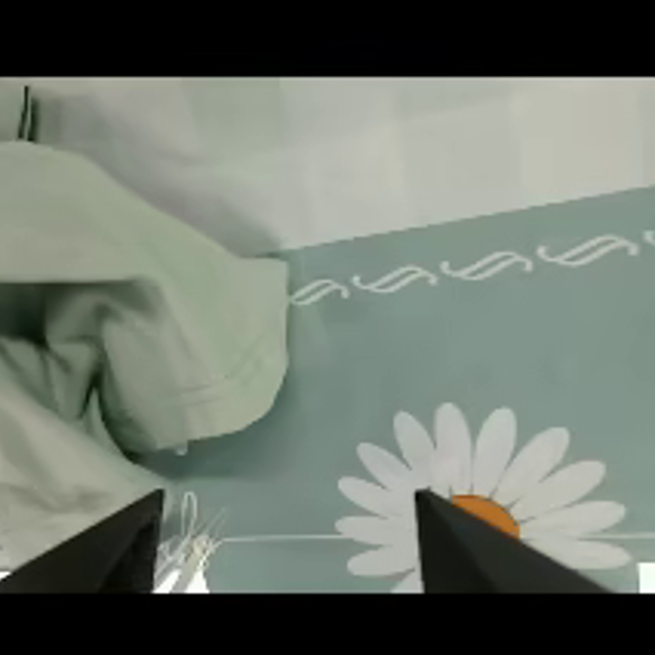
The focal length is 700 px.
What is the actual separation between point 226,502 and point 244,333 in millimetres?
87

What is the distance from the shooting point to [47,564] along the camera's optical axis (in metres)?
0.136

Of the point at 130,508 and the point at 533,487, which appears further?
the point at 533,487

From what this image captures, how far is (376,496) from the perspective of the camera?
12.34 inches

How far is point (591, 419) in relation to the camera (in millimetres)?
282

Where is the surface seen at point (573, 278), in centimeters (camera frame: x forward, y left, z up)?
(27.2, -9.1, 1.8)

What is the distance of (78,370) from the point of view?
33.5 centimetres

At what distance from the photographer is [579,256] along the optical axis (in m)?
0.269

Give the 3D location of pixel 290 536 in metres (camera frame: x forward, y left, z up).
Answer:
(0.330, 0.017, -0.100)

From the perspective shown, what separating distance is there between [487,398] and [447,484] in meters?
0.043

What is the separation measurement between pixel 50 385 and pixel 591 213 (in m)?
0.250

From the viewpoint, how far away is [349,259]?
290 mm

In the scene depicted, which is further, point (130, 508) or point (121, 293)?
point (121, 293)

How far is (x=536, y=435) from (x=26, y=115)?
256 mm

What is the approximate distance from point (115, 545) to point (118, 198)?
196mm

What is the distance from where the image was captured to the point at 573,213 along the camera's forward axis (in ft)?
0.874

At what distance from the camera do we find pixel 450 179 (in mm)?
273

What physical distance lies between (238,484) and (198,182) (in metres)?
0.140

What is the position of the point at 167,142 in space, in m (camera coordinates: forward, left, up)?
(0.298, 0.067, 0.077)

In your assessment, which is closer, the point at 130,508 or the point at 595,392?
the point at 130,508

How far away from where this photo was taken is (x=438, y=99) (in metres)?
0.268
